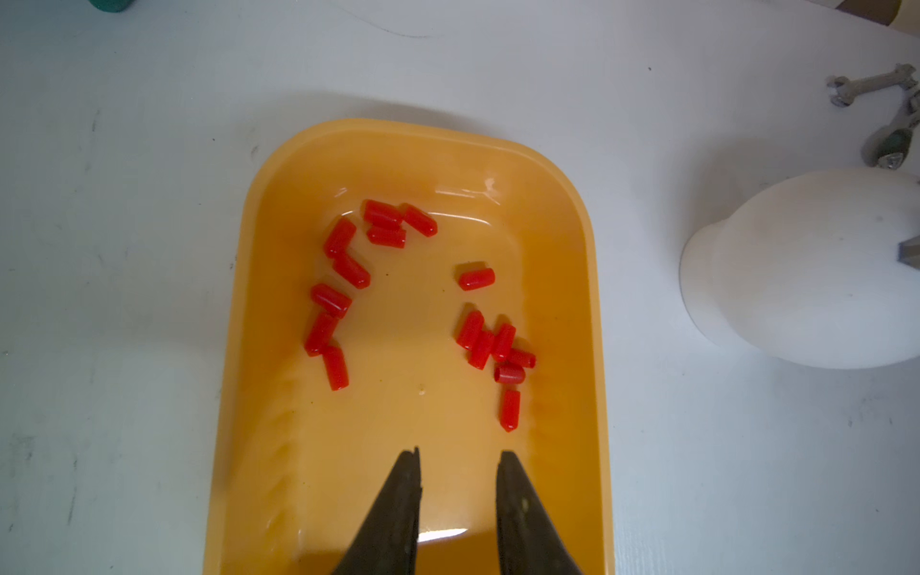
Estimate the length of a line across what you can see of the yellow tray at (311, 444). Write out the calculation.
Real span: about 16.7 cm
Edge pixels: (227, 347), (601, 347)
Span in the image = 601 - 227 = 374 px
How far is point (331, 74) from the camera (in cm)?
21.8
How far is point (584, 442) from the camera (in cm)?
16.5
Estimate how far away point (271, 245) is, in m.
0.148
